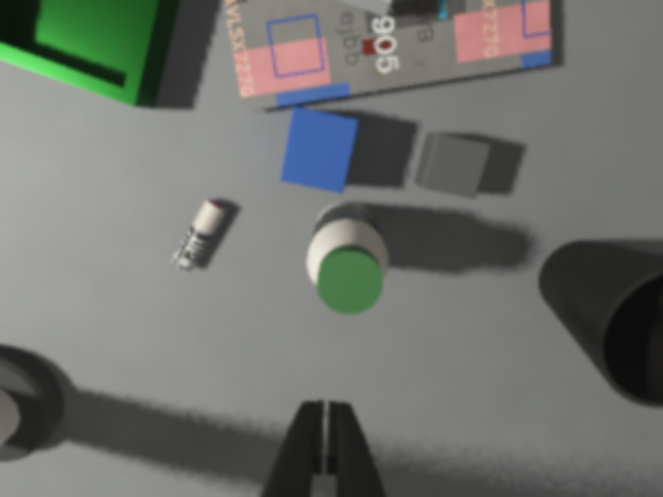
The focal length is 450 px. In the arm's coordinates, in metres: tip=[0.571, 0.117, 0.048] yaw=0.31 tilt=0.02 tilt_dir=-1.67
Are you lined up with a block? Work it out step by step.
Block: pixel (318, 149)
Going straight down, the gripper lands at: (330, 297)
Error right in the image ~ -0.010 m
Error up in the image ~ 0.074 m
Image right, in the arm's axes = (cos(yaw), sin(yaw)) = (cos(0.31), sin(0.31)) = (0.952, 0.305)
Image up, in the arm's axes = (-sin(yaw), cos(yaw)) = (-0.305, 0.952)
Move = error right * image right + error up * image up = -0.010 * (0.952, 0.305) + 0.074 * (-0.305, 0.952) = (-0.032, 0.067) m
Target = tip + move = (0.571, 0.117) + (-0.032, 0.067) = (0.539, 0.184) m
Distance to move = sqrt((-0.032)**2 + 0.067**2) = 0.074 m
Lined up (within 0.02 m)? 0.074 >= 0.02, so no
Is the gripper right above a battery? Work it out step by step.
Battery: pixel (200, 235)
Going straight down, the gripper lands at: (330, 297)
Error right in the image ~ -0.087 m
Error up in the image ~ 0.016 m
Image right, in the arm's axes = (cos(yaw), sin(yaw)) = (cos(0.31), sin(0.31)) = (0.952, 0.305)
Image up, in the arm's axes = (-sin(yaw), cos(yaw)) = (-0.305, 0.952)
Move = error right * image right + error up * image up = -0.087 * (0.952, 0.305) + 0.016 * (-0.305, 0.952) = (-0.088, -0.011) m
Target = tip + move = (0.571, 0.117) + (-0.088, -0.011) = (0.483, 0.106) m
Distance to move = sqrt((-0.088)**2 + (-0.011)**2) = 0.089 m
Lined up (within 0.02 m)? 0.089 >= 0.02, so no
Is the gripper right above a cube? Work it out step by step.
Cube: pixel (451, 165)
Going straight down, the gripper lands at: (330, 297)
Error right in the image ~ 0.068 m
Error up in the image ~ 0.067 m
Image right, in the arm's axes = (cos(yaw), sin(yaw)) = (cos(0.31), sin(0.31)) = (0.952, 0.305)
Image up, in the arm's axes = (-sin(yaw), cos(yaw)) = (-0.305, 0.952)
Move = error right * image right + error up * image up = 0.068 * (0.952, 0.305) + 0.067 * (-0.305, 0.952) = (0.044, 0.085) m
Target = tip + move = (0.571, 0.117) + (0.044, 0.085) = (0.615, 0.202) m
Distance to move = sqrt(0.044**2 + 0.085**2) = 0.096 m
Lined up (within 0.02 m)? 0.096 >= 0.02, so no
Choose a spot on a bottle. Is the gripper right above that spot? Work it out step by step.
Bottle: pixel (349, 263)
Going straight down, the gripper lands at: (330, 297)
Error right in the image ~ 0.008 m
Error up in the image ~ 0.027 m
Image right, in the arm's axes = (cos(yaw), sin(yaw)) = (cos(0.31), sin(0.31)) = (0.952, 0.305)
Image up, in the arm's axes = (-sin(yaw), cos(yaw)) = (-0.305, 0.952)
Move = error right * image right + error up * image up = 0.008 * (0.952, 0.305) + 0.027 * (-0.305, 0.952) = (-0.001, 0.028) m
Target = tip + move = (0.571, 0.117) + (-0.001, 0.028) = (0.570, 0.145) m
Distance to move = sqrt((-0.001)**2 + 0.028**2) = 0.028 m
Lined up (within 0.02 m)? 0.028 >= 0.02, so no
